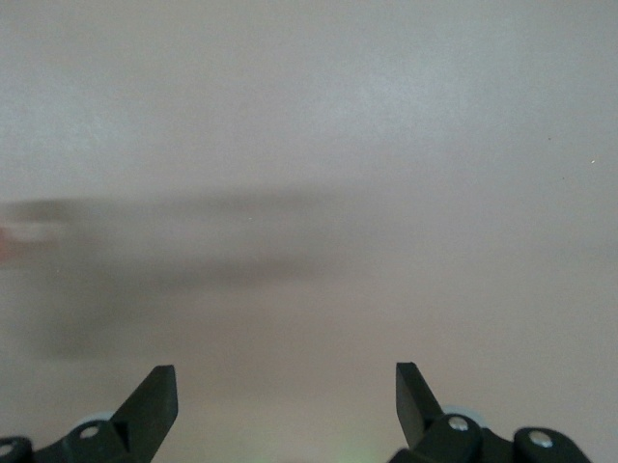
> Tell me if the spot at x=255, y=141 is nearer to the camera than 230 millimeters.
No
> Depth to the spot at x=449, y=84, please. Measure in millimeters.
Roughly 468 millimeters from the viewpoint.
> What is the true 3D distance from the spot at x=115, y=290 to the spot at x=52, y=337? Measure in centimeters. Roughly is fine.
Close to 14 centimeters.
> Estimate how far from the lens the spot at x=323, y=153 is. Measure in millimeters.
About 498 millimeters.
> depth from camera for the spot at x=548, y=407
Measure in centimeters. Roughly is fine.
The spot at x=548, y=407 sits about 56 centimeters away.
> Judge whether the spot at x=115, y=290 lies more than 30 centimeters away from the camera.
Yes
